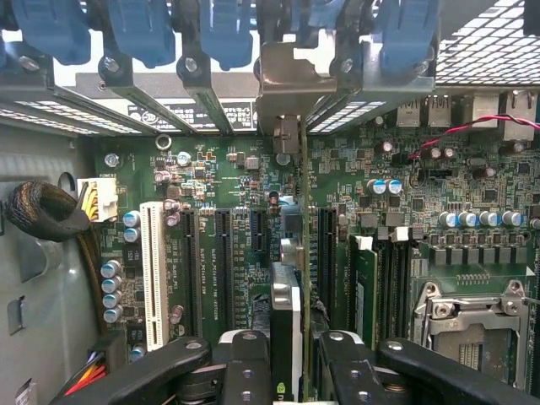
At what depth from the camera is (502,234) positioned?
208 millimetres

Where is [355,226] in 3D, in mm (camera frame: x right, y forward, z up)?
(53, 204, -12)

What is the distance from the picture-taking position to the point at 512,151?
0.196 metres

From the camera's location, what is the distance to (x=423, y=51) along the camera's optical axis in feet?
0.260

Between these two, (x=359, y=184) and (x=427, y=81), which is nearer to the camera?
(x=427, y=81)

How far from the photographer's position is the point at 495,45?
111 mm

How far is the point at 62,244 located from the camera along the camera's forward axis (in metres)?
0.170

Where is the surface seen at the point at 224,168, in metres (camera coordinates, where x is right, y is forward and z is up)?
(-0.027, 0.197, 0.023)

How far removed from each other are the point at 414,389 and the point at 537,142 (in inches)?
7.54

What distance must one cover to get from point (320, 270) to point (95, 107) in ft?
0.481

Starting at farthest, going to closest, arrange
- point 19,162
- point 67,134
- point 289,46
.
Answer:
point 67,134, point 19,162, point 289,46

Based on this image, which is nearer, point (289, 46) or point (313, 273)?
point (289, 46)

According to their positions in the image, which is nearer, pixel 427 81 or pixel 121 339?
pixel 427 81

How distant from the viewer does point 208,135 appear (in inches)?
7.68

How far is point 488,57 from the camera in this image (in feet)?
0.409

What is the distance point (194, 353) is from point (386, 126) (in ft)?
0.538

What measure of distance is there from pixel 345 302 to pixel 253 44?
16.9 cm

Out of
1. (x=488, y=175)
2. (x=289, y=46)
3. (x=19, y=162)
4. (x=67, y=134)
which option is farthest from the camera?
(x=488, y=175)

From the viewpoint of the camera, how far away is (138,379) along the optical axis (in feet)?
0.259

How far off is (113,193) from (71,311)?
0.068 metres

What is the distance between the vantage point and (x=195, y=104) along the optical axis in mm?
195

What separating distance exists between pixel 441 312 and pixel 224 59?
7.97 inches

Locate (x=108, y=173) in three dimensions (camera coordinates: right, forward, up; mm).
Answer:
(-95, 194, 19)
